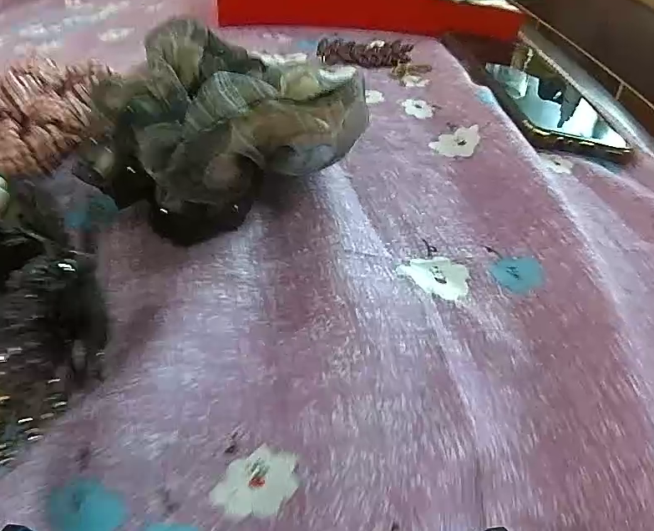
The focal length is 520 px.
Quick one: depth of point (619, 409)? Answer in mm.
130 millimeters
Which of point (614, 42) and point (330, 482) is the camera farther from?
point (614, 42)
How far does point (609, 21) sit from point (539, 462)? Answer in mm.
564 millimeters
